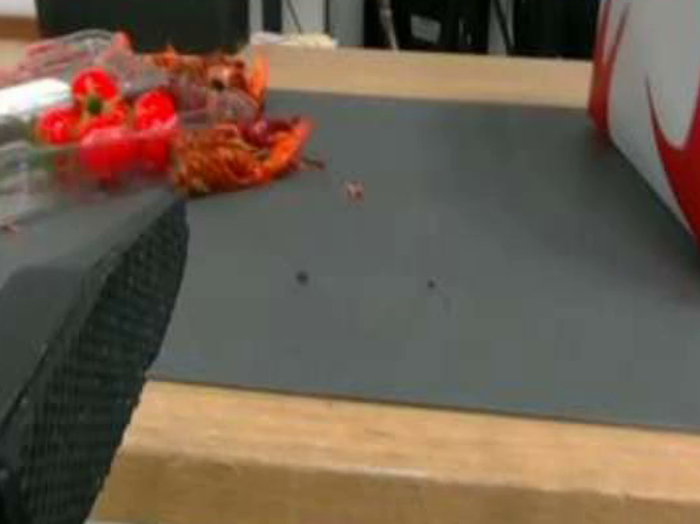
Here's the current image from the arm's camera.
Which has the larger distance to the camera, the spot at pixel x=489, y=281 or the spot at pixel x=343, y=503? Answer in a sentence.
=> Checking the spot at pixel x=489, y=281 against the spot at pixel x=343, y=503, the farther from the camera turns out to be the spot at pixel x=489, y=281.
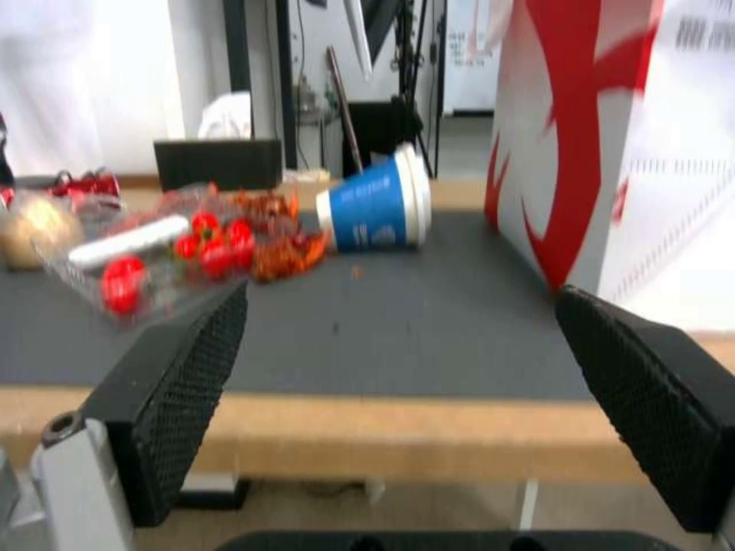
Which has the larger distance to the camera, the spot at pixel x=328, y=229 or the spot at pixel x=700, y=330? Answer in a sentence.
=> Checking the spot at pixel x=328, y=229 against the spot at pixel x=700, y=330, the farther from the camera turns out to be the spot at pixel x=328, y=229.
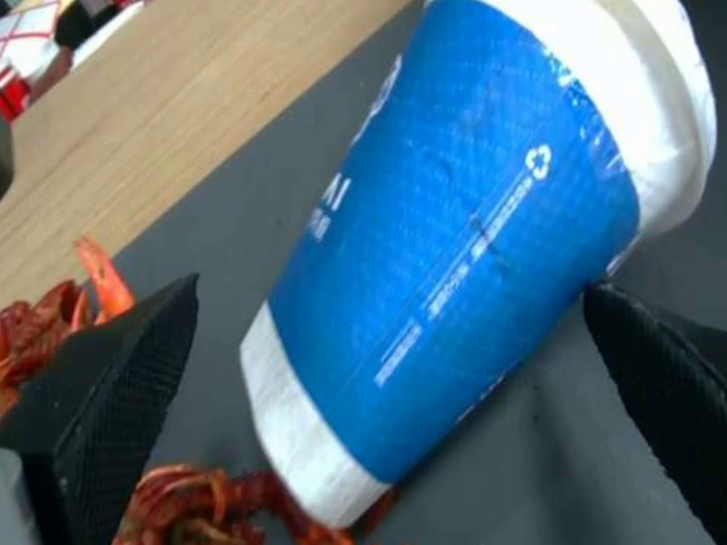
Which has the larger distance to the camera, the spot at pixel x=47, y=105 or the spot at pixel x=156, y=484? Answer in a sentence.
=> Checking the spot at pixel x=47, y=105 against the spot at pixel x=156, y=484, the farther from the camera turns out to be the spot at pixel x=47, y=105.
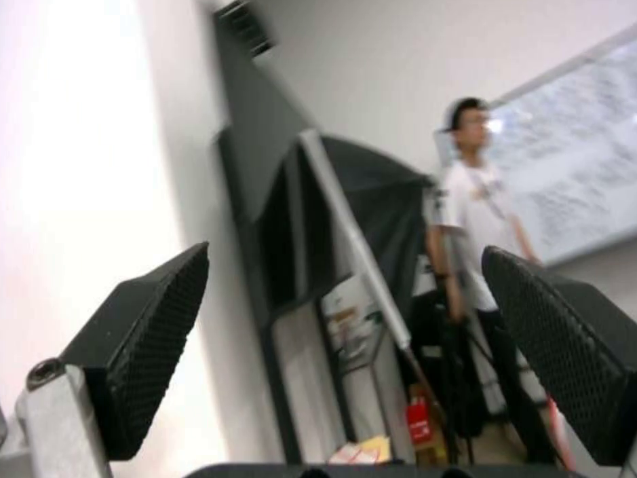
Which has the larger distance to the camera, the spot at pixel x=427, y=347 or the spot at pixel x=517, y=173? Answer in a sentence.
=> Checking the spot at pixel x=427, y=347 against the spot at pixel x=517, y=173, the farther from the camera turns out to be the spot at pixel x=427, y=347.
